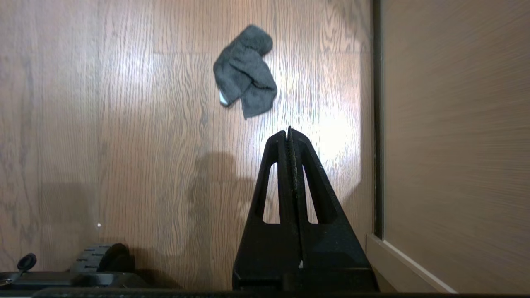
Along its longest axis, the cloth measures 194 millimeters.
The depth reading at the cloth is 582 millimeters.
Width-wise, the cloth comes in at 124 millimeters.
